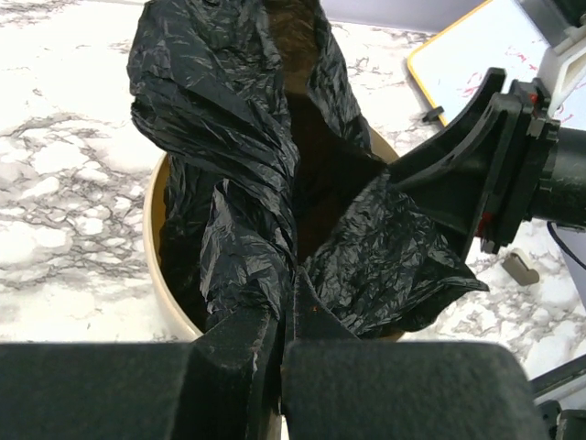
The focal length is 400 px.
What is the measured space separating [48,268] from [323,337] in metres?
0.471

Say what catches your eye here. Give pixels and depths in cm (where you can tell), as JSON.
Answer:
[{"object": "trash bag", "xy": [218, 119]}, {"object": "white board", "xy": [484, 55], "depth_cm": 70.0}]

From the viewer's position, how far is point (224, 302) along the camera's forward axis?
0.109 metres

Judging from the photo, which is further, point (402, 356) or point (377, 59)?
point (377, 59)

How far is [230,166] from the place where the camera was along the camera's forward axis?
0.129 m

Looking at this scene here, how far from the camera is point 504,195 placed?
8.59 inches

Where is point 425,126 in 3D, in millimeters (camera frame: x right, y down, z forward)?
(253, -177, 746)

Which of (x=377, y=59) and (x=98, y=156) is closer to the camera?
(x=98, y=156)

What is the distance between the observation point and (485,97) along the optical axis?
253 millimetres

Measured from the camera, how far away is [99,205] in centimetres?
49.7

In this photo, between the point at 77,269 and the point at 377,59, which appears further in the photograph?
the point at 377,59

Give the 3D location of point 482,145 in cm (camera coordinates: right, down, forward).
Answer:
(10.1, -4.0, 20.6)

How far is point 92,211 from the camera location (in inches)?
19.37

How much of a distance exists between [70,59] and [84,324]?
357 millimetres

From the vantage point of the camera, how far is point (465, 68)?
0.714m

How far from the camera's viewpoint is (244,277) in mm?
110

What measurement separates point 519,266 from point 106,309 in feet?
2.143

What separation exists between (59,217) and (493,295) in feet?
2.181
